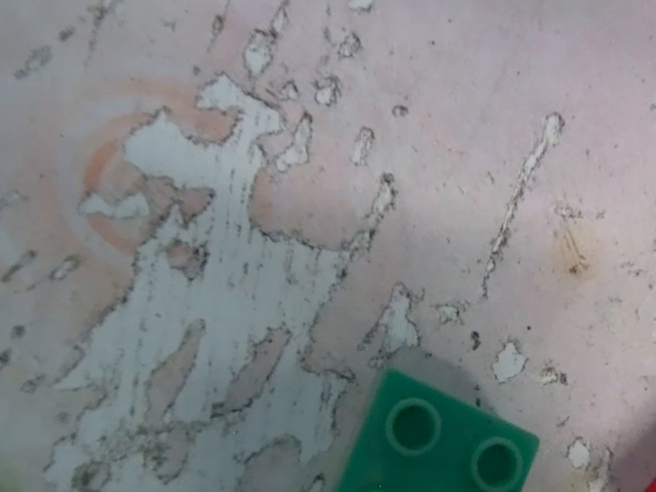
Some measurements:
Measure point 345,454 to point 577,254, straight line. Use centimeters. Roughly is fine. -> 6 centimeters
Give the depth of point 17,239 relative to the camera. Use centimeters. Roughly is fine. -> 13 centimeters
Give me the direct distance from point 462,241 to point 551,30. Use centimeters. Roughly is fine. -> 5 centimeters
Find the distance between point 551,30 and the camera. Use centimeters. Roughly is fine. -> 14 centimeters
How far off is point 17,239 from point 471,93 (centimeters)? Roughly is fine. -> 9 centimeters
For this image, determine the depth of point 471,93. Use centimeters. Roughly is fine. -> 13 centimeters
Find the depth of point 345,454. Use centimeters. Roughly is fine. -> 12 centimeters
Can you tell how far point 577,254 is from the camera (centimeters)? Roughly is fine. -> 13 centimeters
